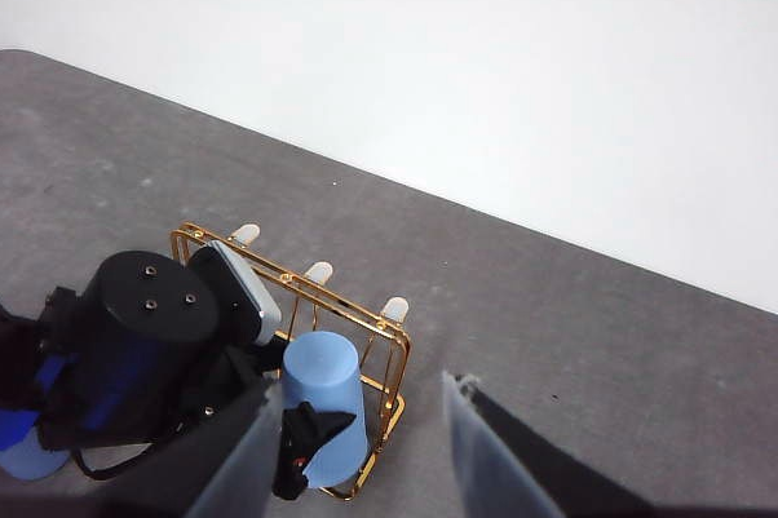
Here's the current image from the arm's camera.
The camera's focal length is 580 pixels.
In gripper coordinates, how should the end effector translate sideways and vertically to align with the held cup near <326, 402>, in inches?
Left by 1.1 inches; down by 4.4 inches
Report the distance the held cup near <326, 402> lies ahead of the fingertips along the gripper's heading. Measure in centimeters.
17.7 centimeters
